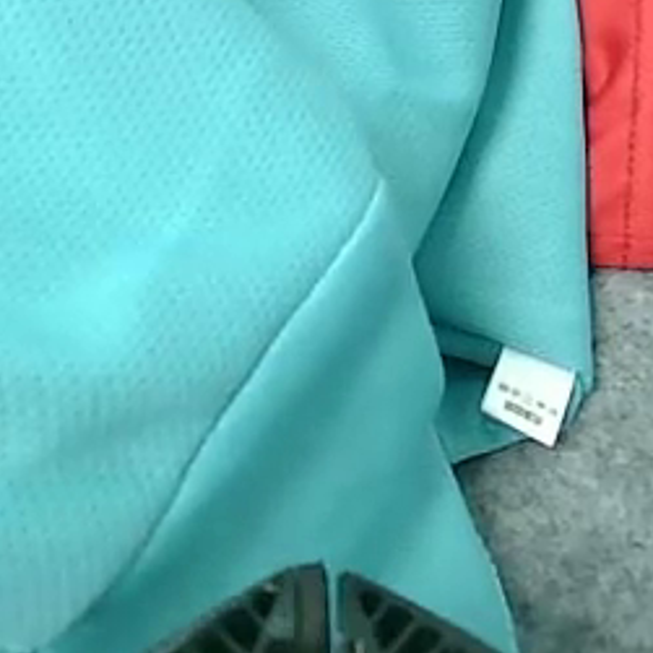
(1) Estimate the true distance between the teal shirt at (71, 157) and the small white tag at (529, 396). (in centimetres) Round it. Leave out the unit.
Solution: 9
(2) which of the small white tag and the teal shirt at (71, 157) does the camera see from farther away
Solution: small white tag
